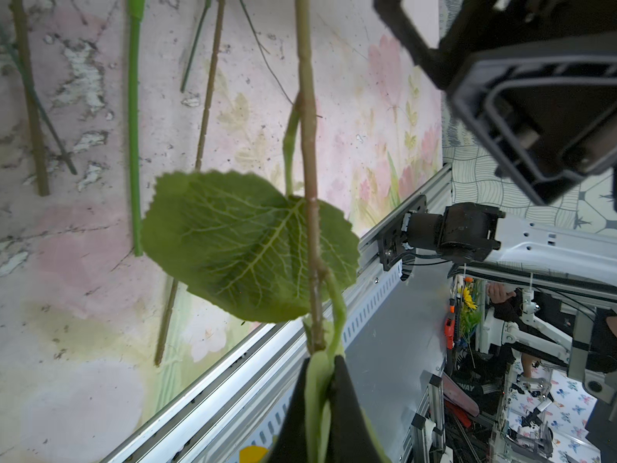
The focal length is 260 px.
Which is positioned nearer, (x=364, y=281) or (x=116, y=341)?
(x=116, y=341)

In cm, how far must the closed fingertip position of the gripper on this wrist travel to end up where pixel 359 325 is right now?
33.8

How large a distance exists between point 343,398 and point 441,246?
400 millimetres

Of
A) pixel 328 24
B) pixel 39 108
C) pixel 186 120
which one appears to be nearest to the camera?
pixel 39 108

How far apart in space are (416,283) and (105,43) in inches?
23.30

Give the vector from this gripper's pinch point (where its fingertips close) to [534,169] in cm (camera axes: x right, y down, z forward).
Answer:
(8.9, -7.3, 0.7)

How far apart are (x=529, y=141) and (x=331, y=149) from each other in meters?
0.237

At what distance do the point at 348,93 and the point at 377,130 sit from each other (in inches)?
3.37

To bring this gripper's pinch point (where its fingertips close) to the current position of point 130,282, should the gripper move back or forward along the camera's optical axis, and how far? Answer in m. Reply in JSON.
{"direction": "forward", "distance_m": 0.094}

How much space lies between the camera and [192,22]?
0.197 metres

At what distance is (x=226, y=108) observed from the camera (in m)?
0.224

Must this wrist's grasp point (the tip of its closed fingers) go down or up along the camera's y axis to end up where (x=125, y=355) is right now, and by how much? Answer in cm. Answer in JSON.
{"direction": "down", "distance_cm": 3.4}

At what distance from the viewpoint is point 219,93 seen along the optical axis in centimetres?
21.9

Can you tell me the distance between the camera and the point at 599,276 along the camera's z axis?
32.8cm

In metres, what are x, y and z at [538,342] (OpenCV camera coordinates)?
(1.049, 0.474, 1.132)

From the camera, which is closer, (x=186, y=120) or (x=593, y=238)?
(x=186, y=120)

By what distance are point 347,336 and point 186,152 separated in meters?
0.317

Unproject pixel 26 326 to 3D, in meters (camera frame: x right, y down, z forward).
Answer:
(-0.159, 0.050, 0.158)

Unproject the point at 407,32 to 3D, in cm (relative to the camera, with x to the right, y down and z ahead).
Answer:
(5.6, -10.4, 13.9)

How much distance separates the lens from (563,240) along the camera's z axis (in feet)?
1.114

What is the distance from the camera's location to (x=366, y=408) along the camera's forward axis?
0.463 metres

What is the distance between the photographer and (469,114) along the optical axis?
90 mm

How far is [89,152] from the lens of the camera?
0.547 ft

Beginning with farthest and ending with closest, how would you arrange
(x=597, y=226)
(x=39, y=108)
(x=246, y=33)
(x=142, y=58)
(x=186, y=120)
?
1. (x=597, y=226)
2. (x=246, y=33)
3. (x=186, y=120)
4. (x=142, y=58)
5. (x=39, y=108)

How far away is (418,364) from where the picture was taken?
2.067 ft

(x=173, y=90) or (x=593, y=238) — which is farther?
(x=593, y=238)

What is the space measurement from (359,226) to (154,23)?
0.304 meters
